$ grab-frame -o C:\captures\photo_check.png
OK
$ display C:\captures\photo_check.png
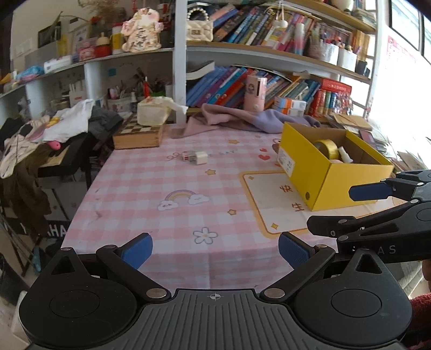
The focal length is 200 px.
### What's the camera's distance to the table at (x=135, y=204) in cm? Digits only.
38.1

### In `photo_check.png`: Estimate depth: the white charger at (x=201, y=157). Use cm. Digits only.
50.6

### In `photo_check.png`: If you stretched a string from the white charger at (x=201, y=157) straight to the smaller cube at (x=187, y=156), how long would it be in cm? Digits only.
4.1

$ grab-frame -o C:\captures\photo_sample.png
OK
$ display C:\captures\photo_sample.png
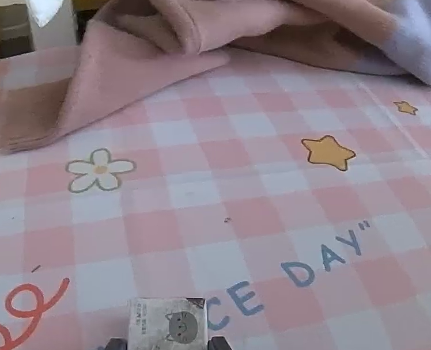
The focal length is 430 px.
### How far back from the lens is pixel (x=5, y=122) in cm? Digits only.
27.0

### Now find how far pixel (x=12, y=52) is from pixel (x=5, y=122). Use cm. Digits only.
14.5

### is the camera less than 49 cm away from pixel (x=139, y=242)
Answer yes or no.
Yes.

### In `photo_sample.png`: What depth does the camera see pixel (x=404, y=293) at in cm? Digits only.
19.2

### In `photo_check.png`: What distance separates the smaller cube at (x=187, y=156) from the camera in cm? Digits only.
52.3

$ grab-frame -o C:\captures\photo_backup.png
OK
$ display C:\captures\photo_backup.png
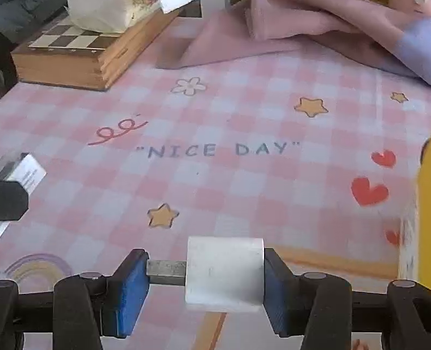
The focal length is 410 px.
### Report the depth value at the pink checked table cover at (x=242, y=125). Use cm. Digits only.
40.9

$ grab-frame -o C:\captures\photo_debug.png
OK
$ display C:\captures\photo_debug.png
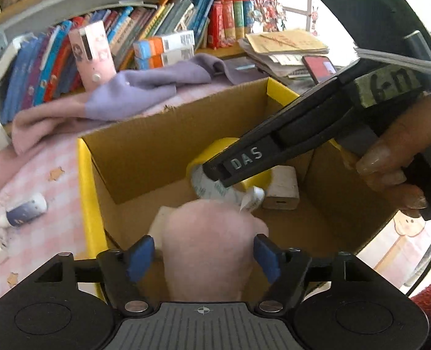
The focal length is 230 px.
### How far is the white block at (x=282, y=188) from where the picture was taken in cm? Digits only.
26.6

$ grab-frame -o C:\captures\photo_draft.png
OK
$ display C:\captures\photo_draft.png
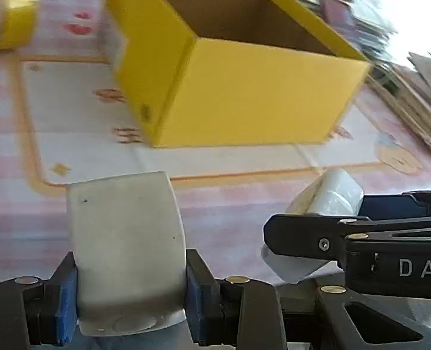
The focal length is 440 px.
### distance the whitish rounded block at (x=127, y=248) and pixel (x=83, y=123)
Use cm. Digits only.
28.7

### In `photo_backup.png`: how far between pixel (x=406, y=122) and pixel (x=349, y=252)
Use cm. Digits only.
18.4

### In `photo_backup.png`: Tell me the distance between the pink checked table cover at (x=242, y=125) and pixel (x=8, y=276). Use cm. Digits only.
26.3

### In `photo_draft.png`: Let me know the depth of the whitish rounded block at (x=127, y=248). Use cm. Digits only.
13.7

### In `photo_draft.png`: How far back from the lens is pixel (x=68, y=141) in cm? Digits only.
37.2

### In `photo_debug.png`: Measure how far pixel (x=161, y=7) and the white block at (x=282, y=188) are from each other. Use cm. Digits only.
52.0

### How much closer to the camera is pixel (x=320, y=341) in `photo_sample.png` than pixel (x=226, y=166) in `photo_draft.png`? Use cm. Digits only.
25.9

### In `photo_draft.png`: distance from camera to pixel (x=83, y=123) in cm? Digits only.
39.8

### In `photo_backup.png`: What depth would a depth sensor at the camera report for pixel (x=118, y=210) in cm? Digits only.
34.3

